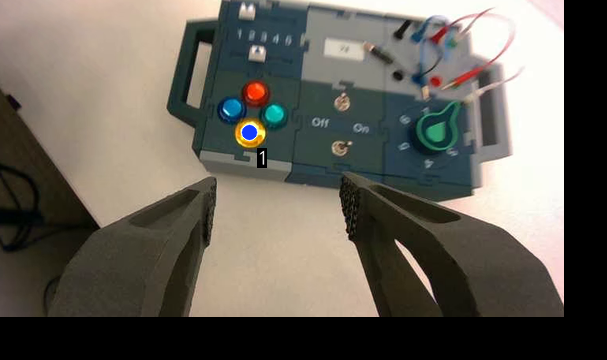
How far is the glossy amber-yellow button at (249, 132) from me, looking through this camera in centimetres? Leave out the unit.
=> 35.8
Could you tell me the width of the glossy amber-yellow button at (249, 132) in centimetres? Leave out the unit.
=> 3.4
